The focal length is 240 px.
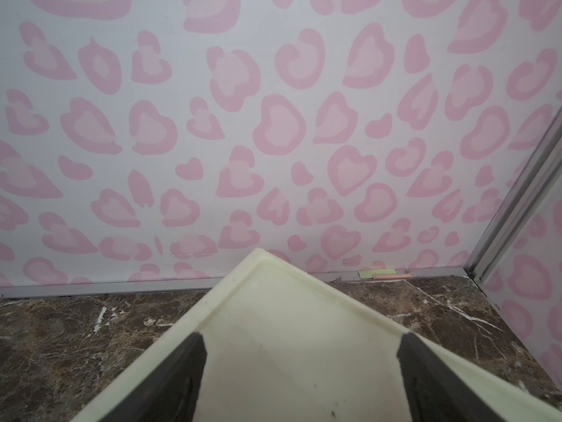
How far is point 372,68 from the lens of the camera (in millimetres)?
279

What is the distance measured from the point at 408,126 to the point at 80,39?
15.46 inches

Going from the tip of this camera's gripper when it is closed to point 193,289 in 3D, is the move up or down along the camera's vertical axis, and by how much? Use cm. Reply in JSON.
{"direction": "down", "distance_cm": 7.3}

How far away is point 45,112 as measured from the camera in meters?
0.301

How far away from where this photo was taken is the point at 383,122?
0.312 meters

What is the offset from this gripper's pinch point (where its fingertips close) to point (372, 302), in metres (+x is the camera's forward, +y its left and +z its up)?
(0.289, -0.146, -0.092)

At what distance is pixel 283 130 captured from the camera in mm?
317

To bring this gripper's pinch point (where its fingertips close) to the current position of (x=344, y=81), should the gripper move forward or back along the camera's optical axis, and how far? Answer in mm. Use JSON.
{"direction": "forward", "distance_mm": 193}

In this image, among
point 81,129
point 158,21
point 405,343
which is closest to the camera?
point 405,343

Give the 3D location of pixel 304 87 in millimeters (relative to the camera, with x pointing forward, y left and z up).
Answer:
(290, -30, 142)

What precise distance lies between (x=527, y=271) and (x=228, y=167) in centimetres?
52.3

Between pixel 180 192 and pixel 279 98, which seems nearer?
pixel 279 98

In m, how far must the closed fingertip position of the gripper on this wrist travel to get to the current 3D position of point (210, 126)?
0.284

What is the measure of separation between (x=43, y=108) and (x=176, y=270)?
267 millimetres

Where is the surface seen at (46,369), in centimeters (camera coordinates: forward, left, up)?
(31.7, 28.9, -18.4)

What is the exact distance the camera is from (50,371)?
1.032ft

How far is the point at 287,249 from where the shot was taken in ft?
1.386

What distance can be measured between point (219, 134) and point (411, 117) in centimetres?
26.0

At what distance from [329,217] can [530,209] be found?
33.3cm

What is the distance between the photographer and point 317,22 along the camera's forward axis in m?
0.258

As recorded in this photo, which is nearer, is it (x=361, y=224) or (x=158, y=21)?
(x=158, y=21)

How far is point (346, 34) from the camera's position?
0.263 meters

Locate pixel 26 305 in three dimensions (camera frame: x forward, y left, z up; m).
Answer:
(0.389, 0.381, -0.133)

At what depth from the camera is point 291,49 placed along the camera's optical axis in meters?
0.271

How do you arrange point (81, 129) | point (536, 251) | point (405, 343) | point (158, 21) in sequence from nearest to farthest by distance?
1. point (405, 343)
2. point (158, 21)
3. point (81, 129)
4. point (536, 251)

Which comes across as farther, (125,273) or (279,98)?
(125,273)

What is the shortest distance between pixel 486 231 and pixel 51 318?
727 millimetres
